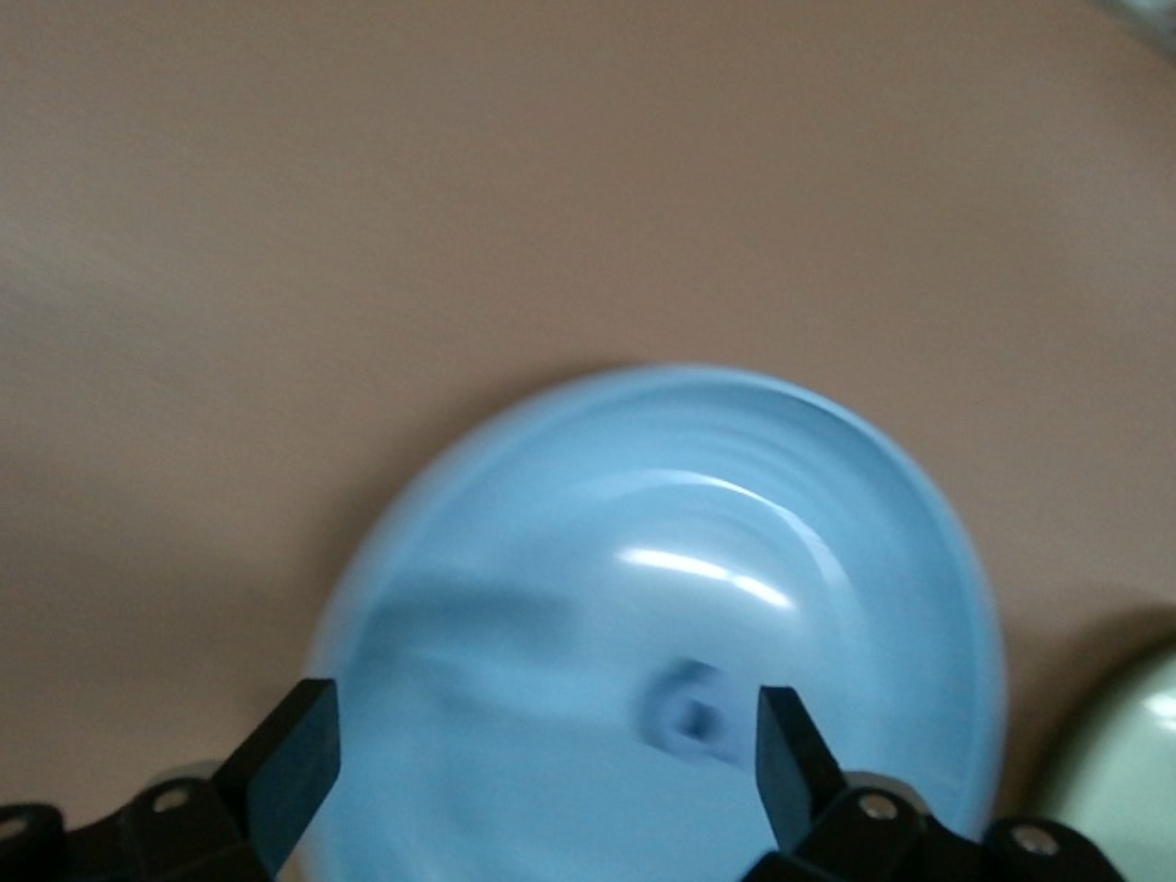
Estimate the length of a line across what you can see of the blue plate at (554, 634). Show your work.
True span ≈ 20.3 cm
Edges: (324, 624), (995, 624)
Apparent span = 995 - 324 = 671 px
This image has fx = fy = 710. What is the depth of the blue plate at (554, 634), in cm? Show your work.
Depth = focal length × true span / apparent span = 710 × 20.3 / 671 = 21.5 cm
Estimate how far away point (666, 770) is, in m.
0.21
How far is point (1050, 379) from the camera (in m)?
0.26
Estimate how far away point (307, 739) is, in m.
0.14
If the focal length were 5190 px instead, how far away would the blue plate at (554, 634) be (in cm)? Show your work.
Depth = focal length × true span / apparent span = 5190 × 20.3 / 671 = 157.0 cm
